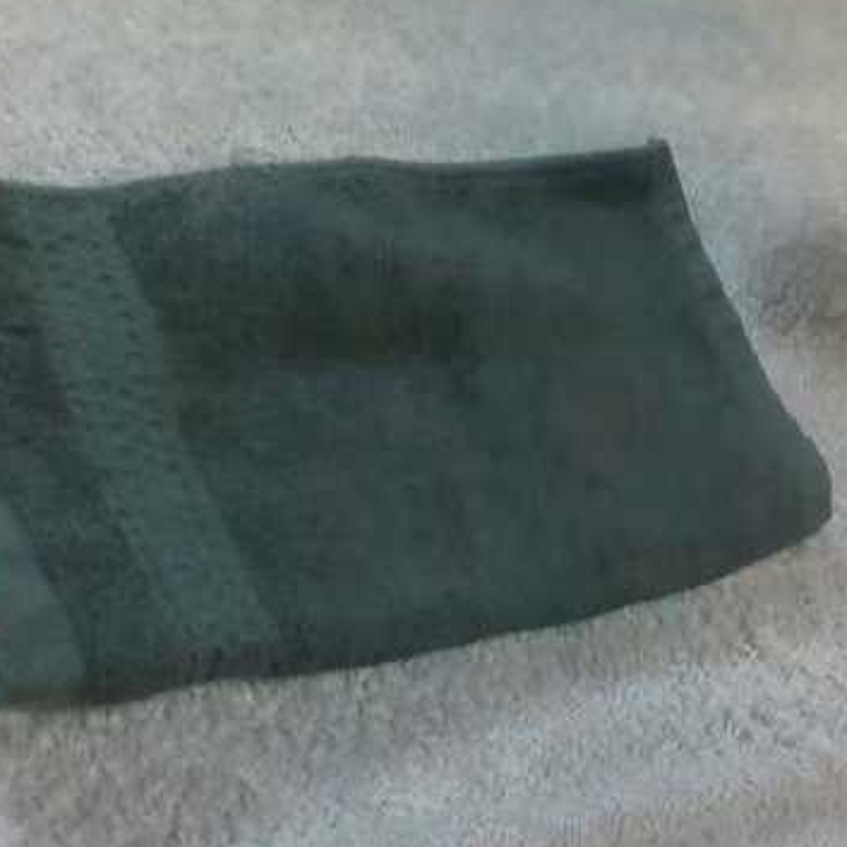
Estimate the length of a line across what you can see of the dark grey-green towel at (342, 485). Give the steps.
Physical size ≈ 13.7 cm
Endpoints: (329, 161), (350, 664)
Apparent size = sqrt((350 - 329)^2 + (664 - 161)^2) = 503 px
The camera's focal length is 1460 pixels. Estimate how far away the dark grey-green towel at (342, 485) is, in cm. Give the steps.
Depth = focal length * physical size / apparent size = 1460 * 13.7 / 503 = 39.8 cm
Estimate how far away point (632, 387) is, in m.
0.44
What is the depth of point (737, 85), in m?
0.51
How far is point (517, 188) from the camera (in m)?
0.44
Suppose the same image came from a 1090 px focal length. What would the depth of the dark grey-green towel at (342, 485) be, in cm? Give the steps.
Depth = focal length * physical size / apparent size = 1090 * 13.7 / 503 = 29.7 cm
